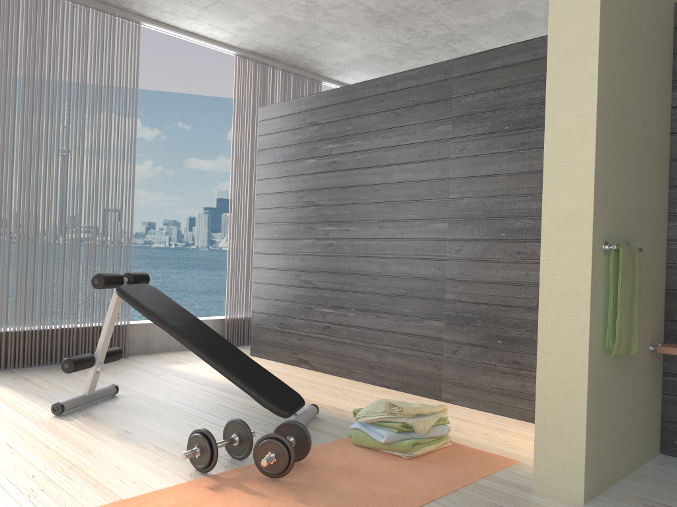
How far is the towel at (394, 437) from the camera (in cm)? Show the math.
Edge pixels: (350, 429), (449, 431)
Actual size ≈ 47.5 cm
Apparent size = √((449 − 350)² + (431 − 429)²) = 99 px
Focal length ≈ 590 px
Distance = focal length × actual size ÷ apparent size = 590 × 47.5 ÷ 99 = 283.1 cm
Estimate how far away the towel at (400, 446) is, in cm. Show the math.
Edge pixels: (349, 436), (451, 444)
Actual size ≈ 48.9 cm
Apparent size = √((451 − 349)² + (444 − 436)²) = 102 px
Distance = focal length × actual size ÷ apparent size = 590 × 48.9 ÷ 102 = 282.9 cm
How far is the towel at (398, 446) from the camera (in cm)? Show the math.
Edge pixels: (349, 432), (443, 440)
Actual size ≈ 44.8 cm
Apparent size = √((443 − 349)² + (440 − 432)²) = 94 px
Distance = focal length × actual size ÷ apparent size = 590 × 44.8 ÷ 94 = 281.2 cm
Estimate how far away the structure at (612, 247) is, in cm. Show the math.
Edge pixels: (602, 249), (642, 248)
Actual size ≈ 15.6 cm
Apparent size = √((642 − 602)² + (249 − 248)²) = 40 px
Distance = focal length × actual size ÷ apparent size = 590 × 15.6 ÷ 40 = 230.1 cm
